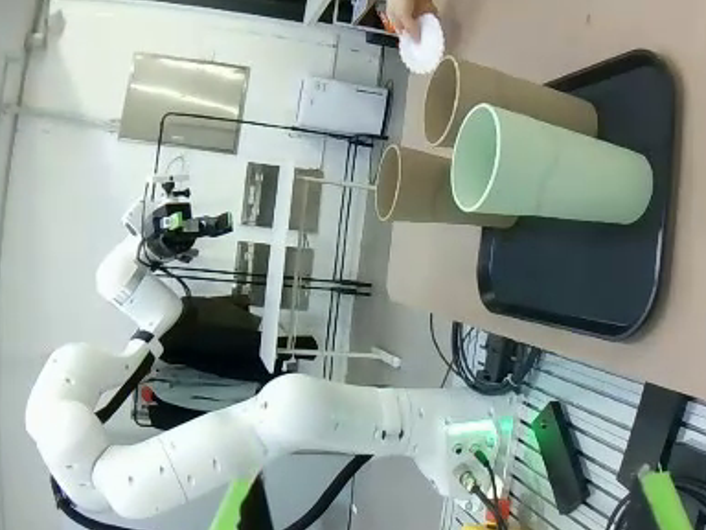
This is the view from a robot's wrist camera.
length of the mint cup at (517,164) - 17.1 cm
estimated width of the mint cup at (517,164) - 7.3 cm
farther one between the tan cup at (460,85) and the mint cup at (517,164) - the tan cup
